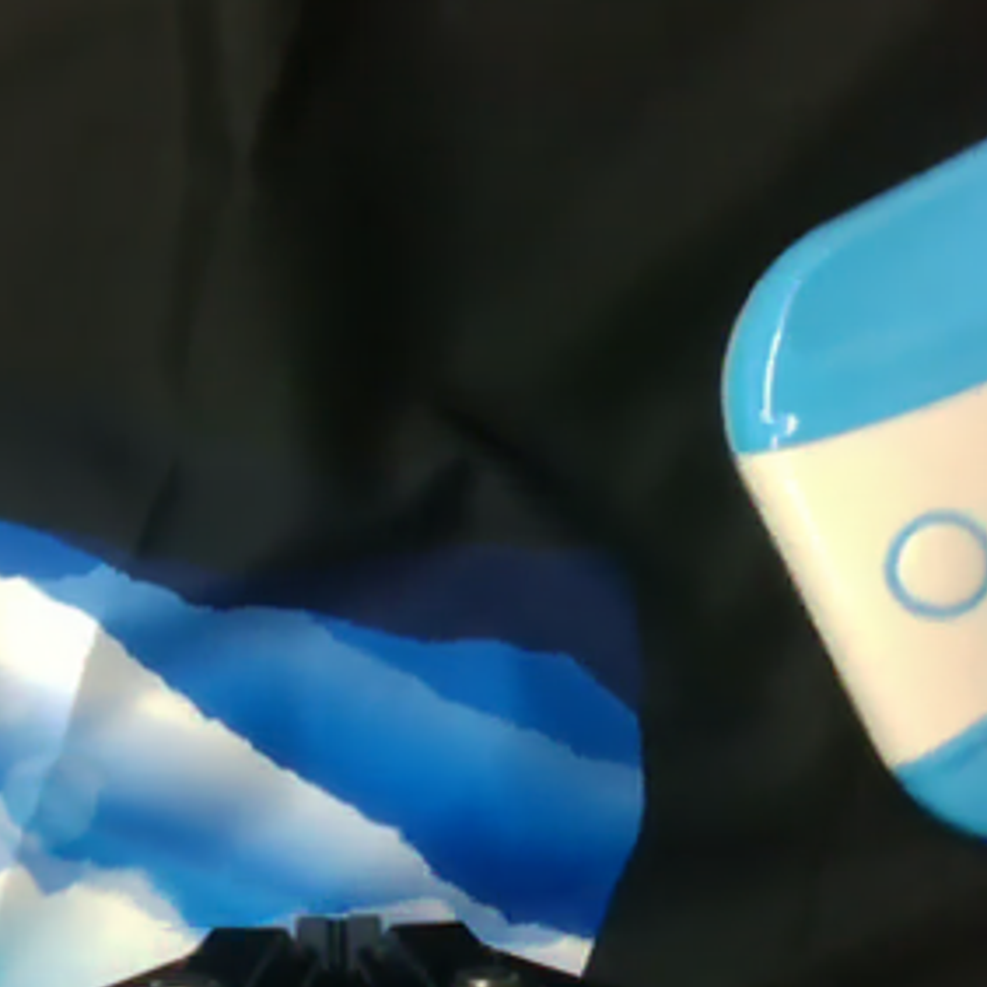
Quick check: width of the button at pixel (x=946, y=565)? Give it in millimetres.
27 mm
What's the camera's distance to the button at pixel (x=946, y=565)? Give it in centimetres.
39.6 cm
